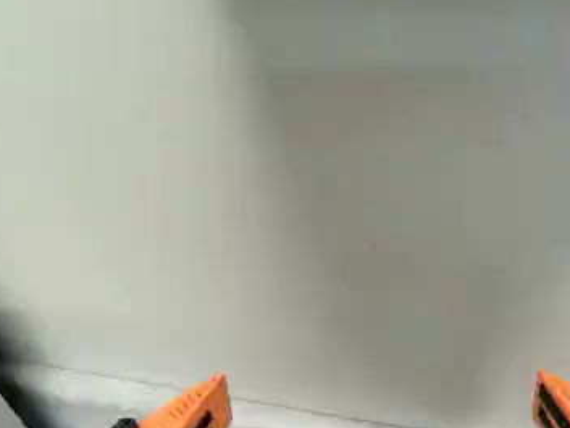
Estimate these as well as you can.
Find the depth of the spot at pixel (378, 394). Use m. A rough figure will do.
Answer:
0.34 metres
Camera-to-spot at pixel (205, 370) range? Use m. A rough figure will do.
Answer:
0.41 metres
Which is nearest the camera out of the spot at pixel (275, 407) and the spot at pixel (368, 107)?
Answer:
The spot at pixel (368, 107)
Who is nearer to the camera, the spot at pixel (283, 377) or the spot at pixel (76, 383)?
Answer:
The spot at pixel (283, 377)
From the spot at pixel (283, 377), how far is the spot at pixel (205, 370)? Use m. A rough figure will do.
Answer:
0.09 metres
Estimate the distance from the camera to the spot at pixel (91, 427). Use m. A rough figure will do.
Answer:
0.48 metres
